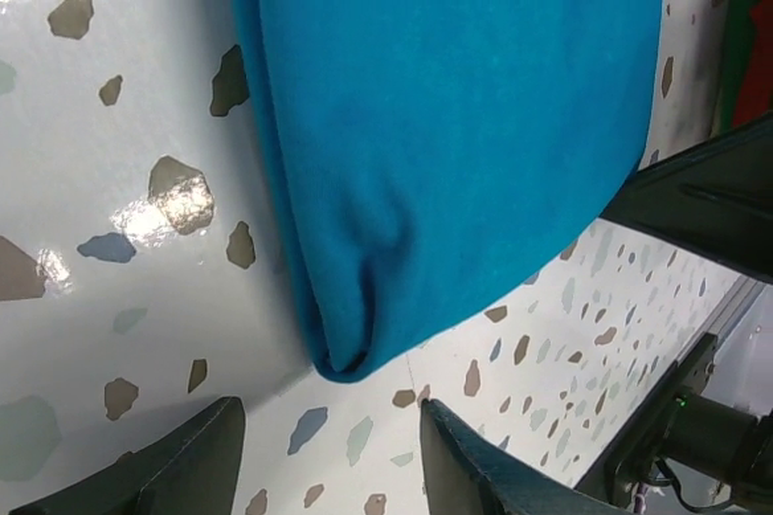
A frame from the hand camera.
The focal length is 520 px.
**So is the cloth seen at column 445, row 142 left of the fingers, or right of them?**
Confirmed: right.

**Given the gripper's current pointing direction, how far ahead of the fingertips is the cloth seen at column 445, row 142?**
That'd be 53 millimeters.

